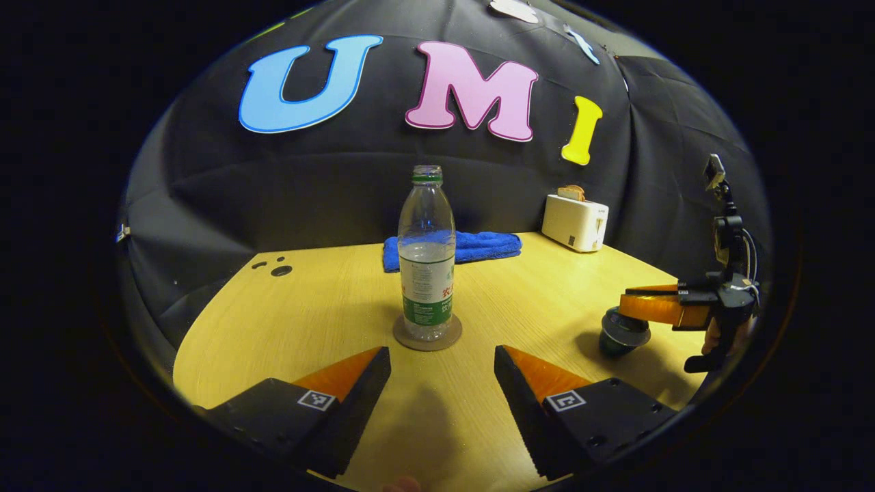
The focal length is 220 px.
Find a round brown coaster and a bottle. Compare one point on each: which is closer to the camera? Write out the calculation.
Round brown coaster: pixel (454, 332), depth ≈ 26.2 cm
Bottle: pixel (426, 224), depth ≈ 19.5 cm
Depths: 19.5 < 26.2
Closer to the camera: bottle
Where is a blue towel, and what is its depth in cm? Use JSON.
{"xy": [478, 247], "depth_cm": 51.2}
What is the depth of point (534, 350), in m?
0.228
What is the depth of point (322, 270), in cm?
42.0
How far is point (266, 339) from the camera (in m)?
0.210
